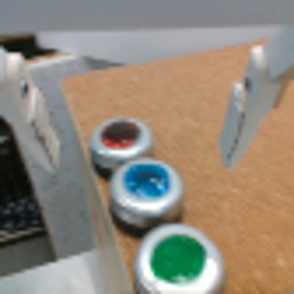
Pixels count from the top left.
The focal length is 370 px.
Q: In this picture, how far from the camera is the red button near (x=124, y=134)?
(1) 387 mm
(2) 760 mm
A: 1
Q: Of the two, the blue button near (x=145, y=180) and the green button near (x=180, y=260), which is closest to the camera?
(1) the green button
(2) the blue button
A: 1
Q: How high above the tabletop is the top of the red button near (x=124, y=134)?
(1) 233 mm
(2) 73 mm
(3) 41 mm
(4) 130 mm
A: 3
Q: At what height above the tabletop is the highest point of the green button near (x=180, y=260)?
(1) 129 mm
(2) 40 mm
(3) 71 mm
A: 2
